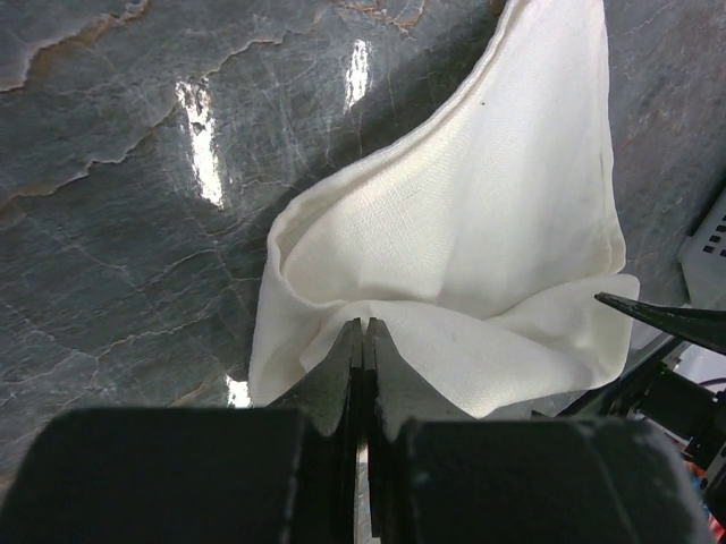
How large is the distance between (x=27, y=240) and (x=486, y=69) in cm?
14.3

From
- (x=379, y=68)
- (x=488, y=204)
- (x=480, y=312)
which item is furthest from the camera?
(x=480, y=312)

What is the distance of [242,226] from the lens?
128mm

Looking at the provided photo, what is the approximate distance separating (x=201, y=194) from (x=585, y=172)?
19.9 cm

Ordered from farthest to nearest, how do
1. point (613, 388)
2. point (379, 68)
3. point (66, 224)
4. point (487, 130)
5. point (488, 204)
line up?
point (613, 388)
point (488, 204)
point (487, 130)
point (379, 68)
point (66, 224)

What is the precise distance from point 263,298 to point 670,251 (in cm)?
39.8

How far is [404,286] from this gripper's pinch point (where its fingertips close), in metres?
0.033

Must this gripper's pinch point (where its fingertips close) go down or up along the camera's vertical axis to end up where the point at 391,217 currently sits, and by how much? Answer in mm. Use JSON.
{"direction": "up", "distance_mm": 39}

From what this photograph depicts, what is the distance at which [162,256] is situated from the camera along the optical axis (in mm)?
118

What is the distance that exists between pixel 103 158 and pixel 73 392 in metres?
0.064

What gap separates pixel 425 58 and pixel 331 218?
0.198 ft

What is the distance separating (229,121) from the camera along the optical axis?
114mm

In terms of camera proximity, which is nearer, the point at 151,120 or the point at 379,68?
the point at 151,120

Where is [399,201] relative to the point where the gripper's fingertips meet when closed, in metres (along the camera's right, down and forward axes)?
(0.012, -0.044, 0.006)

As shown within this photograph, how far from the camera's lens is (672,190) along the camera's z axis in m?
0.334

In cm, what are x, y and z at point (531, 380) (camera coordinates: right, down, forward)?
(7.1, 4.6, 19.3)

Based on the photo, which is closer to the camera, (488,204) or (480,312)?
(488,204)

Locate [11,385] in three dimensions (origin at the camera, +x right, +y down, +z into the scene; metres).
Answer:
(-0.088, 0.028, 0.108)

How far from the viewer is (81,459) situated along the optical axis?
0.032m

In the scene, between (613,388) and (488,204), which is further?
(613,388)

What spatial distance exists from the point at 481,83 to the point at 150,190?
0.375 feet

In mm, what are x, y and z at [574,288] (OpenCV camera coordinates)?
(117, 8, 253)

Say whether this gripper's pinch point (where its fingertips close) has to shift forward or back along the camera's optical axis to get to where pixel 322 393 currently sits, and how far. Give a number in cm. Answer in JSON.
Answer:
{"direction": "back", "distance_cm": 6.5}

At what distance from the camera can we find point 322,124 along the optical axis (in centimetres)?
13.0

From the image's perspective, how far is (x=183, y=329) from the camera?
13.0 cm

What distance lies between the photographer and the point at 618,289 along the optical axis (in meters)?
0.256

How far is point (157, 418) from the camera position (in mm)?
34
